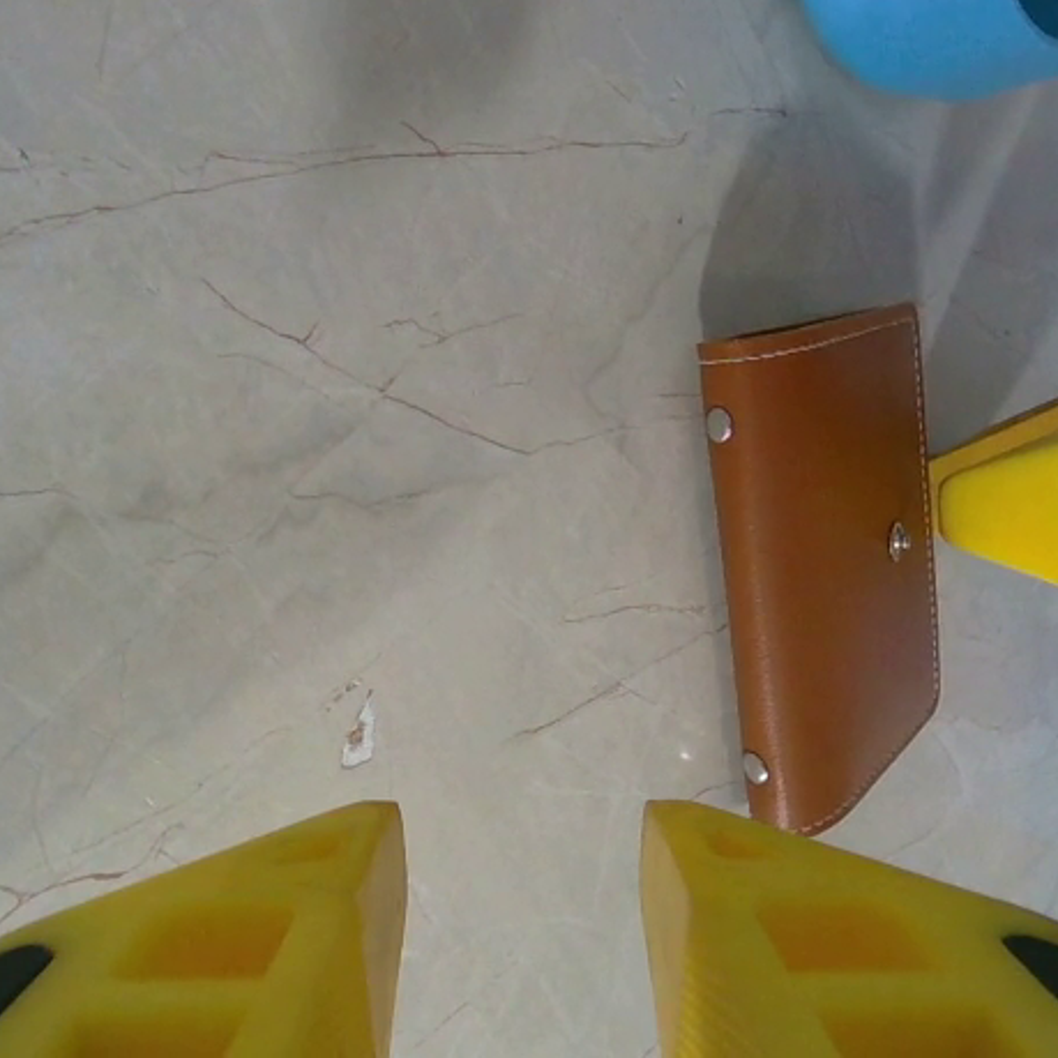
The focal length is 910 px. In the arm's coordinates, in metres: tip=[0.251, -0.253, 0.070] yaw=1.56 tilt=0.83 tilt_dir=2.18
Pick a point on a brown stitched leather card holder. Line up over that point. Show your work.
Brown stitched leather card holder: at (817, 434)
Going straight down, the gripper lands at: (285, 748)
Error right in the image ≈ 0.103 m
Error up in the image ≈ 0.049 m
Image right, in the arm's axes = (cos(yaw), sin(yaw)) = (cos(1.56), sin(1.56)) = (0.011, 1.000)
Image up, in the arm's axes = (-sin(yaw), cos(yaw)) = (-1.000, 0.011)
Move = error right × image right + error up × image up = 0.103 × (0.011, 1.000) + 0.049 × (-1.000, 0.011) = (-0.048, 0.104) m
Goal = tip + move = (0.251, -0.253) + (-0.048, 0.104) = (0.203, -0.149) m
Distance to move = √((-0.048)² + 0.104²) = 0.115 m
Lined up before the move (within 0.02 m)? 0.115 ≥ 0.02, so no
